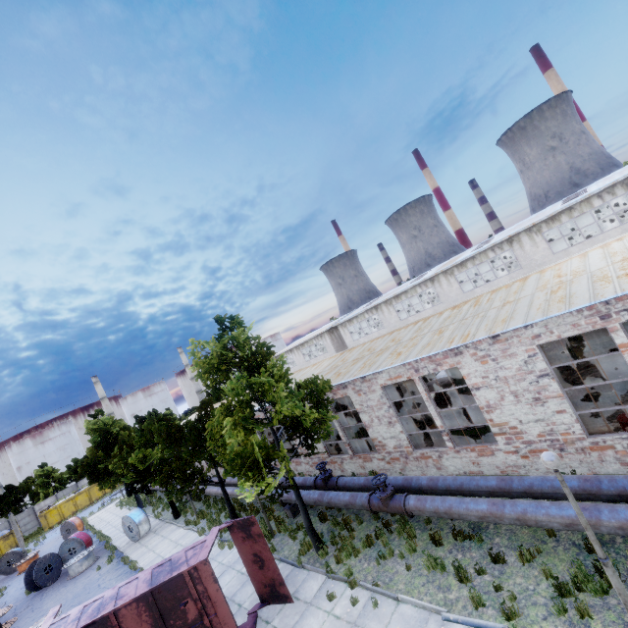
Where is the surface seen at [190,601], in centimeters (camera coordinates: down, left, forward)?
(834, 358, 912)

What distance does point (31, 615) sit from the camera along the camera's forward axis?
19.4 metres

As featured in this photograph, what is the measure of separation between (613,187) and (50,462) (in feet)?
355

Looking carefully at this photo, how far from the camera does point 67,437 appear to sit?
7875cm

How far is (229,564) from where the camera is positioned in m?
14.4

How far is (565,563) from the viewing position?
24.7 ft

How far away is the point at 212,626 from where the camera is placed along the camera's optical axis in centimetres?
909

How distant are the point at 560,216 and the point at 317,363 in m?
23.1

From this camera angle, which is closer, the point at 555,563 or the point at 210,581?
the point at 555,563

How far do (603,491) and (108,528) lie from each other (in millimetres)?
39219

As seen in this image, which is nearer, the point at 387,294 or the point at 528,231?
the point at 528,231

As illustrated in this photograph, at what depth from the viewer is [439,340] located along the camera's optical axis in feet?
42.3

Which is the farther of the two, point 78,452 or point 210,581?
point 78,452

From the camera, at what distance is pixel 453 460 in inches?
498

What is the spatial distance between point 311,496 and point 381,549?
416cm

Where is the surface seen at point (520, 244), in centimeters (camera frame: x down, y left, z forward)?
(-614, -1835, 2789)

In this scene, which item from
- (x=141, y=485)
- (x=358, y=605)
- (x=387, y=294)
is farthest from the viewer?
(x=387, y=294)

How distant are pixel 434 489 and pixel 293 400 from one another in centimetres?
602

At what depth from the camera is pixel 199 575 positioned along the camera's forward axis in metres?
9.21

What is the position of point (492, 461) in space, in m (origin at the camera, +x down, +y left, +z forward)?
(5.46, -6.58, 11.61)

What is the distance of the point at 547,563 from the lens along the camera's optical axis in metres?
7.39

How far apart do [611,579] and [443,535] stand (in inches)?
195

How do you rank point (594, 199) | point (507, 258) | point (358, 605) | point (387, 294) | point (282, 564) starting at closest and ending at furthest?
point (358, 605) < point (282, 564) < point (594, 199) < point (387, 294) < point (507, 258)
